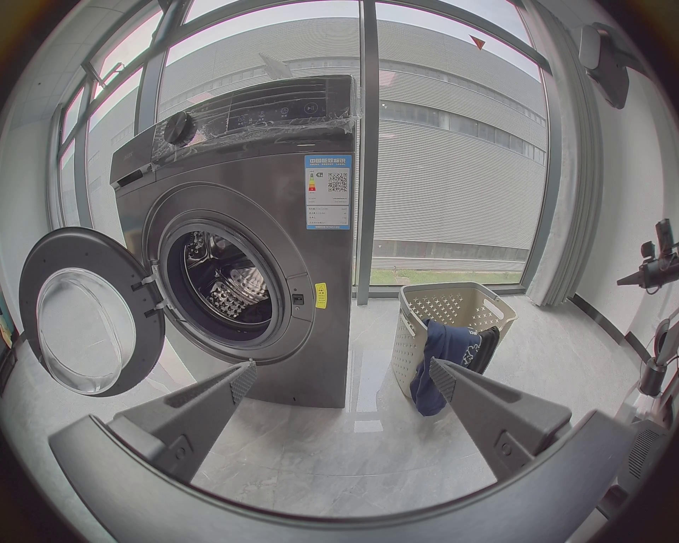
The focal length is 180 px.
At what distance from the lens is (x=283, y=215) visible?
0.270 metres

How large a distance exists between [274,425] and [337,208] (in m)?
0.673

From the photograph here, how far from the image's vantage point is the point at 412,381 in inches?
18.49

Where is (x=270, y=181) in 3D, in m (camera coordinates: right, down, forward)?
(-0.103, -0.134, 0.247)

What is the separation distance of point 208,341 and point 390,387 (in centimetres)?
64.2

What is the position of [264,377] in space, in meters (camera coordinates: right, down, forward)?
(-0.216, 0.307, 0.463)

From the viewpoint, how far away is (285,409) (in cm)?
53.0

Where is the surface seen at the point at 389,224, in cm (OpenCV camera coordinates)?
(29.8, -27.6, 105.5)

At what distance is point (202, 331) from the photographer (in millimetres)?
406

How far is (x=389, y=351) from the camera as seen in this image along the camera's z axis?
78.6 centimetres

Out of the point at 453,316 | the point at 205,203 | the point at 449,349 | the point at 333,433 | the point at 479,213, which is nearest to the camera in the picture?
the point at 205,203

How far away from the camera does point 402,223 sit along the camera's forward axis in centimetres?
105.2

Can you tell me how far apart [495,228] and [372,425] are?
140.6 centimetres

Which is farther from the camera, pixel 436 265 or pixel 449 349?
pixel 436 265

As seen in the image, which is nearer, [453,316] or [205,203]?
[205,203]

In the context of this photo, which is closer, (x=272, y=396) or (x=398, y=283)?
(x=272, y=396)

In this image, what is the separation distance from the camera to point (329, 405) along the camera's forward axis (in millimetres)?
524

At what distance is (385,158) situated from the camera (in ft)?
2.921

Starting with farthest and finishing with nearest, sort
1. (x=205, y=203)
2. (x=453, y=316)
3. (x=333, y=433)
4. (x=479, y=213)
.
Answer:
(x=479, y=213), (x=453, y=316), (x=333, y=433), (x=205, y=203)

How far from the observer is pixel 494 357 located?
2.218 feet

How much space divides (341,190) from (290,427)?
2.246 feet

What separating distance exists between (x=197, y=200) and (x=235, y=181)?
9.4 cm

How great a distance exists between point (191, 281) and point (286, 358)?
341 mm
